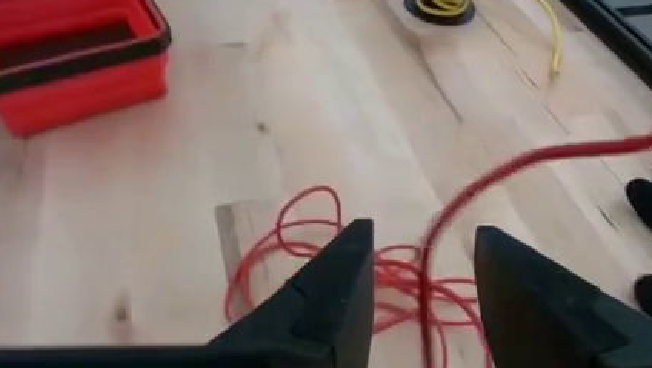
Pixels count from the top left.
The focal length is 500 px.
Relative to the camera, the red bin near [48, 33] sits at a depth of 0.375 m.
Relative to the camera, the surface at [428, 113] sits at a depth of 0.355 m.
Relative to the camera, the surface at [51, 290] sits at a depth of 0.264 m.
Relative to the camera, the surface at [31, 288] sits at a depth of 0.263 m.
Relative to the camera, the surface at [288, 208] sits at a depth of 0.297 m.
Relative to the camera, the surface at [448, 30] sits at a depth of 0.424 m.
